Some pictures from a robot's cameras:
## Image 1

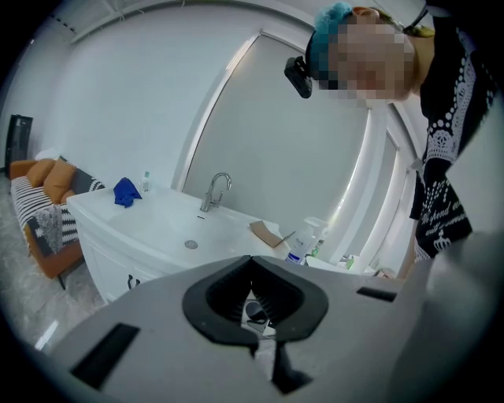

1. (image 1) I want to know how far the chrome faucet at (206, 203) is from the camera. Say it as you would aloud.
Sixty-seven centimetres
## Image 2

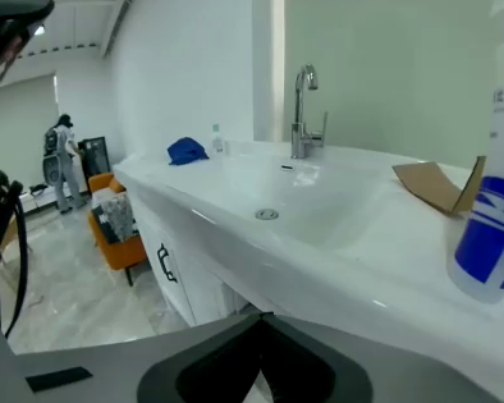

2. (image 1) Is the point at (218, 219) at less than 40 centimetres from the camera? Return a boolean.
False
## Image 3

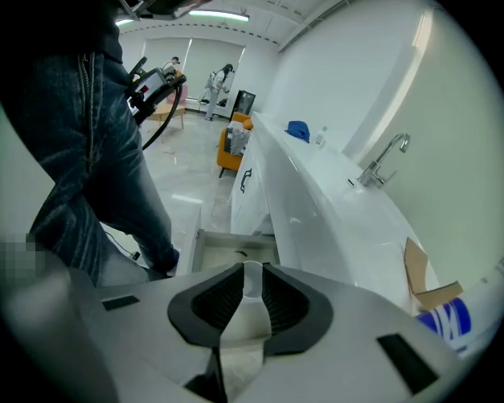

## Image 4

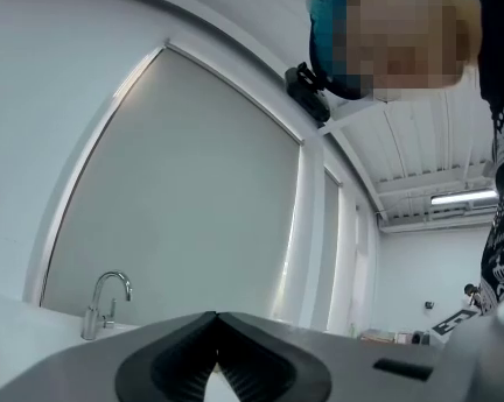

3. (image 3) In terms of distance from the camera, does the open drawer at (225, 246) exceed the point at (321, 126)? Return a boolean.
False
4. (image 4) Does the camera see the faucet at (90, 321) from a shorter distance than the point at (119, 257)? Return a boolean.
True
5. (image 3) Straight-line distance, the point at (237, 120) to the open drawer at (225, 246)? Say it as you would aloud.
Two hundred fifty-eight centimetres
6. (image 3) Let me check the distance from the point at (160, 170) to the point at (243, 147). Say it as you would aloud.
Ninety-six centimetres
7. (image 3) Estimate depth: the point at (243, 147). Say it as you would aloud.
One hundred eleven centimetres
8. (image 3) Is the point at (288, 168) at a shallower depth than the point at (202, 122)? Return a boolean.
True
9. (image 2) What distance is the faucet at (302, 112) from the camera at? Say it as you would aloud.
Fifty-four centimetres
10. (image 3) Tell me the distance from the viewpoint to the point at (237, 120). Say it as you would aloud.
Two hundred nineteen centimetres
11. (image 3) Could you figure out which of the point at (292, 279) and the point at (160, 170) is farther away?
The point at (160, 170)
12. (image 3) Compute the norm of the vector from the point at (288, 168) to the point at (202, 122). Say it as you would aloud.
Three hundred forty-three centimetres
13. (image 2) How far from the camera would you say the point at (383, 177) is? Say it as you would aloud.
Thirty-nine centimetres
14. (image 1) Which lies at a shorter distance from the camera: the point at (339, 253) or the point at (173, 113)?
The point at (173, 113)
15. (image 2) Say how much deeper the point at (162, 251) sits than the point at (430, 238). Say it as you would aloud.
Thirty-seven centimetres
